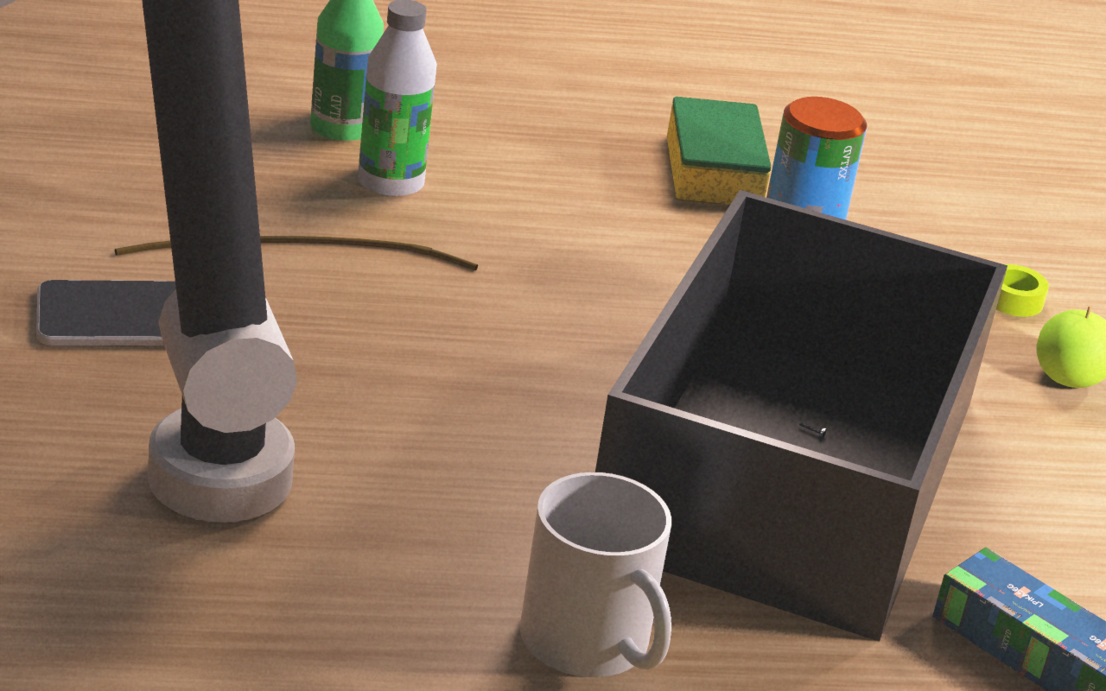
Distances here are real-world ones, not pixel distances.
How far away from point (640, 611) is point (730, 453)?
0.117m

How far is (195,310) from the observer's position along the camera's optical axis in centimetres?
136.6

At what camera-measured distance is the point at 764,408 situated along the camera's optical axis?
5.295 ft

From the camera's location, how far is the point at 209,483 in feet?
4.640

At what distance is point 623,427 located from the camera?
1.404 metres

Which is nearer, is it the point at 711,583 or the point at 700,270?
the point at 711,583

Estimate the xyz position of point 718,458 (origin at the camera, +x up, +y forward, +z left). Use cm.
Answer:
(-7.0, 139.0, -10.2)

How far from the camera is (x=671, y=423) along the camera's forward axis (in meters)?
1.390

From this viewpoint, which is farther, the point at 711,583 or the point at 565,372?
the point at 565,372

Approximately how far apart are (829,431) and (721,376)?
9.4cm

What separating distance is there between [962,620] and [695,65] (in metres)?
0.797

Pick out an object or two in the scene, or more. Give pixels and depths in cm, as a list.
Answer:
- bottle (397,104): 176.6 cm

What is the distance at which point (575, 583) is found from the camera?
1318 mm

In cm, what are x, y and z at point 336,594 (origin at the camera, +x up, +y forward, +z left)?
(-15.4, 139.0, 13.4)

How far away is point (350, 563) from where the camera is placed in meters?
1.417

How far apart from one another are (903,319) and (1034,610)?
0.985 ft

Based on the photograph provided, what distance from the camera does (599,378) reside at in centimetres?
162.6

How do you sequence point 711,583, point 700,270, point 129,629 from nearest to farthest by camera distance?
point 129,629 < point 711,583 < point 700,270
